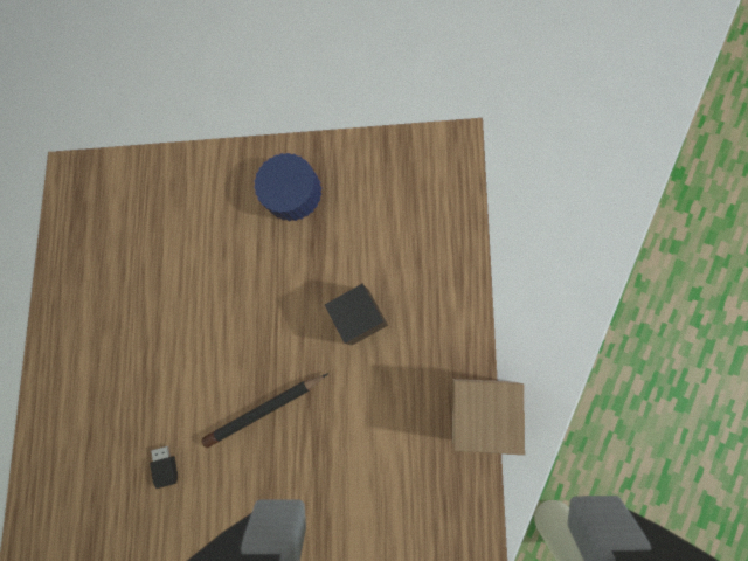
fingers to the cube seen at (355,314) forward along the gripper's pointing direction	256 millimeters.
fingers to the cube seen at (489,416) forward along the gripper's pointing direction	201 millimeters.
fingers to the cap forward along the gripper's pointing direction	321 millimeters.
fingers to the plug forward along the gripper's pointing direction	241 millimeters.
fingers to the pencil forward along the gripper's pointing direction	252 millimeters.
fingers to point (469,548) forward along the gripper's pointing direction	197 millimeters.
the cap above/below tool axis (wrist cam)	Up by 33 millimeters.
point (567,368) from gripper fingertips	301 millimeters.
